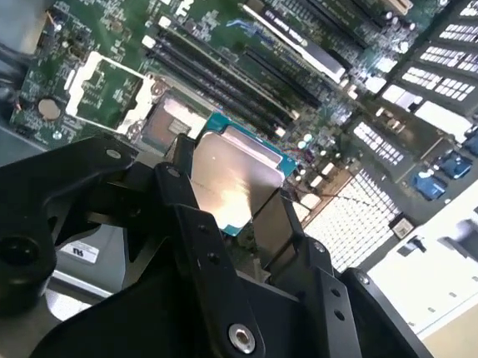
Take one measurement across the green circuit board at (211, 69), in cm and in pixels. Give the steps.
True size ≈ 32.4 cm
Edges: (29, 69), (377, 69)
Size in pixels = 377 − 29 = 348 px
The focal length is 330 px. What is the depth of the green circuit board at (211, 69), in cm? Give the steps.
Distance from the camera = focal length × true size / size in pixels = 330 × 32.4 / 348 = 30.7 cm
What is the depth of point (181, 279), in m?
0.076
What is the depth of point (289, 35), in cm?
22.6
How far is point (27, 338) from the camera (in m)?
0.056
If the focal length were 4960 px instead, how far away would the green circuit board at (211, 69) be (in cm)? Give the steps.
Distance from the camera = focal length × true size / size in pixels = 4960 × 32.4 / 348 = 461.8 cm
